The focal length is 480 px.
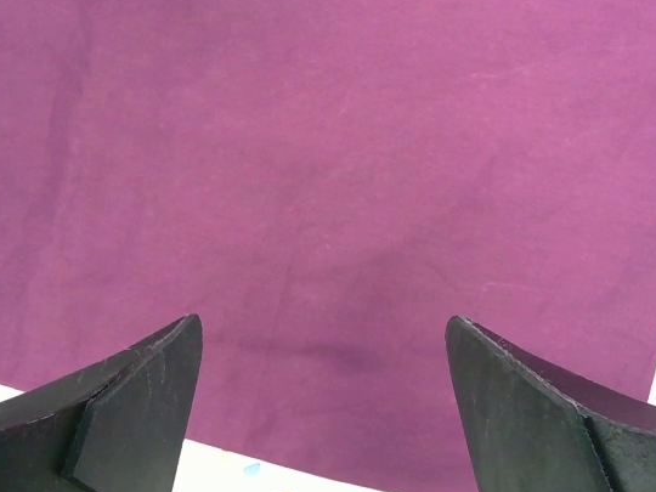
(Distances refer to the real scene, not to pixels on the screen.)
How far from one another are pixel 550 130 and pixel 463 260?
0.237ft

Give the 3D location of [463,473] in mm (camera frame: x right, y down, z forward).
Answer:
(67, 112, 229)

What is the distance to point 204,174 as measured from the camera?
24.1 centimetres

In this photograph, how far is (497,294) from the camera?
8.93 inches

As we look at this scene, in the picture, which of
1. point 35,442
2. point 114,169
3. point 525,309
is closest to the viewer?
point 35,442

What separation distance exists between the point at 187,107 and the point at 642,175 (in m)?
0.22

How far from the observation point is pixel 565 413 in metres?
0.07

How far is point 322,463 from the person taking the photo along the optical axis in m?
0.24

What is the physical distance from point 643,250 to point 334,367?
0.509 feet

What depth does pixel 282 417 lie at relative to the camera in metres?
0.24

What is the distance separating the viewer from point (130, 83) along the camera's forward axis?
0.804 ft

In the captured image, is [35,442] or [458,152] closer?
[35,442]

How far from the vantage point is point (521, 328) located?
226 millimetres

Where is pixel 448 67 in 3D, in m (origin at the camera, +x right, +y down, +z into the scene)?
(0.057, -0.084, 0.228)

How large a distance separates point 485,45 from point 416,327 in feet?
0.45

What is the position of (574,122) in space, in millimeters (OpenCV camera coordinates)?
(114, -57, 223)

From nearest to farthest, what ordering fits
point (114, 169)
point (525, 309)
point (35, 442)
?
point (35, 442), point (525, 309), point (114, 169)

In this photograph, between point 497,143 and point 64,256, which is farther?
point 64,256

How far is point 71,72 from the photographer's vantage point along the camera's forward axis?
248mm

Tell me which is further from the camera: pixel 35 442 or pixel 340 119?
pixel 340 119

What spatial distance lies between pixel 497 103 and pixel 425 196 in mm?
54

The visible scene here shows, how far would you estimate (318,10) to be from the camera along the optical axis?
0.23 meters

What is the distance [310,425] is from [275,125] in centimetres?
15.1
